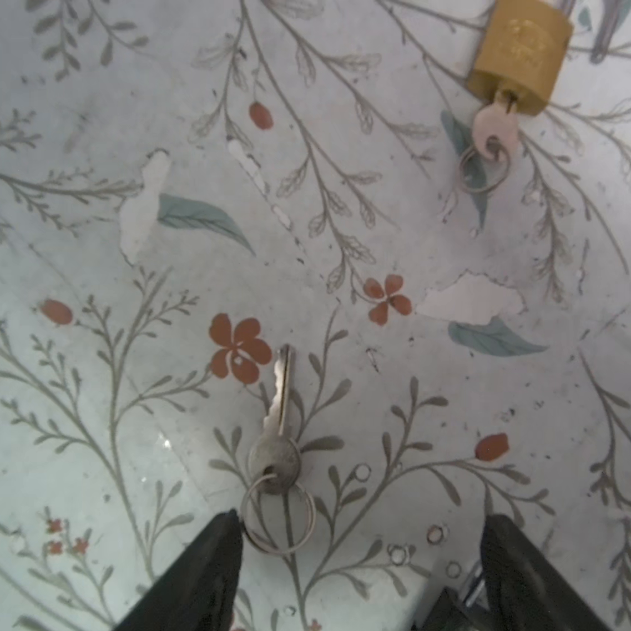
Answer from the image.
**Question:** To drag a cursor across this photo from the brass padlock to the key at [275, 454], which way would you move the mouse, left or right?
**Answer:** left

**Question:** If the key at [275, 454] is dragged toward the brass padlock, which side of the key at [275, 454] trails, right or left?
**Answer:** left

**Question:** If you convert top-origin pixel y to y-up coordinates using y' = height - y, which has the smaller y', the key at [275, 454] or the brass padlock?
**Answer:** the key

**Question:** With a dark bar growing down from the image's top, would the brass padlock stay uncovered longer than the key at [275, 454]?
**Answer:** no

